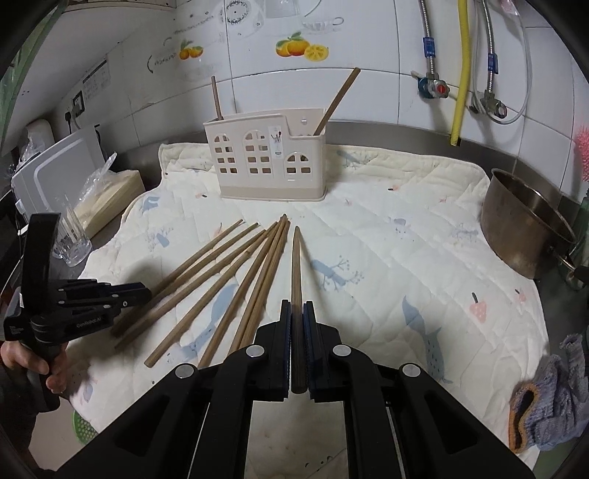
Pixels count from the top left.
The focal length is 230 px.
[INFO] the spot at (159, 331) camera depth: 7.6 inches
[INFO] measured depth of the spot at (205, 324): 7.8 inches
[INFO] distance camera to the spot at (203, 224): 13.2 inches
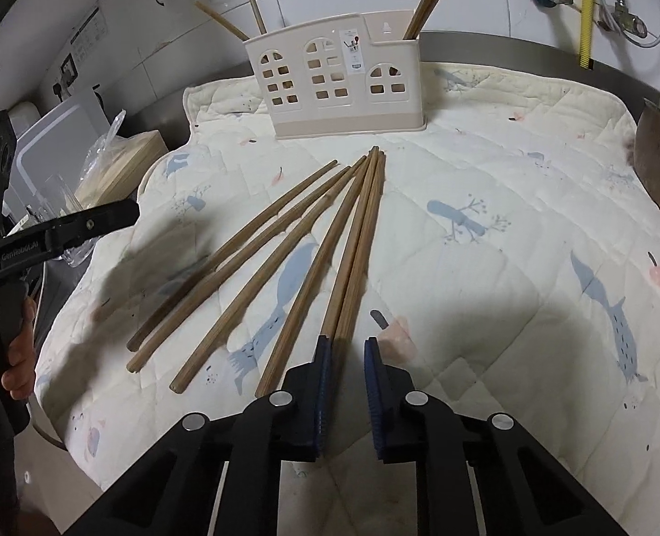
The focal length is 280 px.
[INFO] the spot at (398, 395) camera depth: 3.2 inches
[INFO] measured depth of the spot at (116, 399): 5.5 inches
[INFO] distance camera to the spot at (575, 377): 3.5 inches
